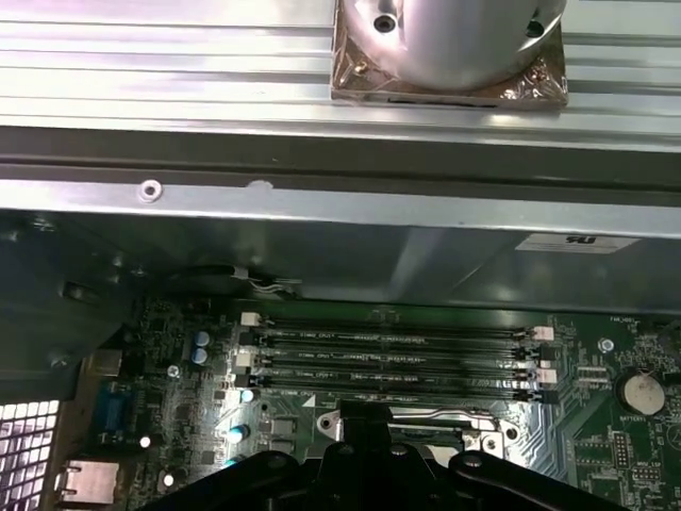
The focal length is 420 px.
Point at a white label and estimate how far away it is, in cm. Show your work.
Pixel: (576, 244)
Edge pixels: (524, 241), (627, 246)
Span in the image = sqrt((627 - 524)^2 + (246 - 241)^2) = 103 px
Physical span ≈ 3.1 cm
Depth = focal length * physical span / span in the image = 420 * 3.1 / 103 = 12.6 cm
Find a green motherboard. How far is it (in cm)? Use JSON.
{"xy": [570, 396], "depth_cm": 22.0}
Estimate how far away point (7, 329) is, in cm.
13.0
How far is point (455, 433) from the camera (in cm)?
21.2
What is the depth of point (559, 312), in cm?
23.1
